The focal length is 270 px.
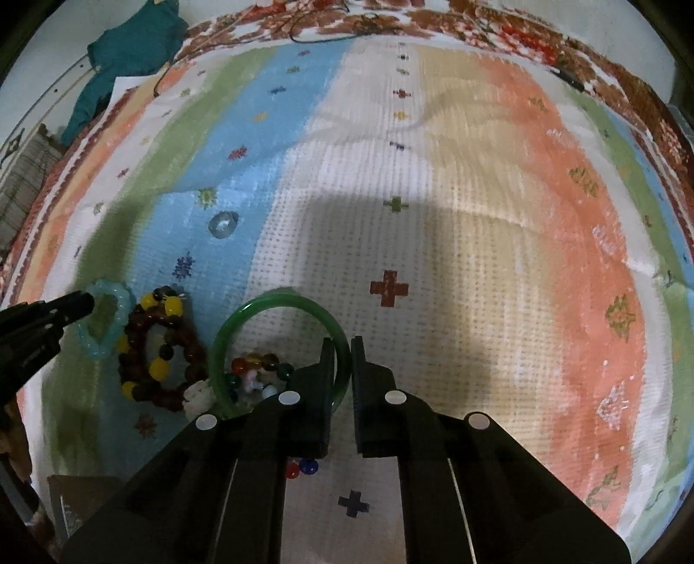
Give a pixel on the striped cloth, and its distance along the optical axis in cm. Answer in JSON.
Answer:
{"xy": [477, 260], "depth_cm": 14.4}

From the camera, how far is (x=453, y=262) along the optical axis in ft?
0.476

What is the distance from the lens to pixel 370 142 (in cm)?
18.7

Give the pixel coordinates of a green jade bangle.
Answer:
(254, 309)

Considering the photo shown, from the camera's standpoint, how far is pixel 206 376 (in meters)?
0.134

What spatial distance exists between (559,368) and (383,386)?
120 millimetres

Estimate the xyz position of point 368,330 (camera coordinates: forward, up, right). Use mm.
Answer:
(135, -24, 11)

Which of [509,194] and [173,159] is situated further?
[173,159]

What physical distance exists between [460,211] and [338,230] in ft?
0.262

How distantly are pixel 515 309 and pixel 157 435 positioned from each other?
0.238 metres

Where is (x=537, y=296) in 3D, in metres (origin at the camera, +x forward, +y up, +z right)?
(0.133, -0.008, 0.117)

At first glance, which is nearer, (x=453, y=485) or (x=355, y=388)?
(x=453, y=485)

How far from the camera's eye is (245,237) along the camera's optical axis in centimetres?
16.5

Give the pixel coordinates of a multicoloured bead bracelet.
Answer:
[256, 369]

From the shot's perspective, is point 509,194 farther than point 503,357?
Yes

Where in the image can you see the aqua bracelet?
[108,321]

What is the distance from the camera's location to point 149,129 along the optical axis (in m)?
0.256

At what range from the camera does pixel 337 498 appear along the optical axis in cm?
10.2

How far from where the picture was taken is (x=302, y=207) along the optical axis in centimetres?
16.8

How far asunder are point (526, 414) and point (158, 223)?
295mm

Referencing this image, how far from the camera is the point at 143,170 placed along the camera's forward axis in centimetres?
21.8
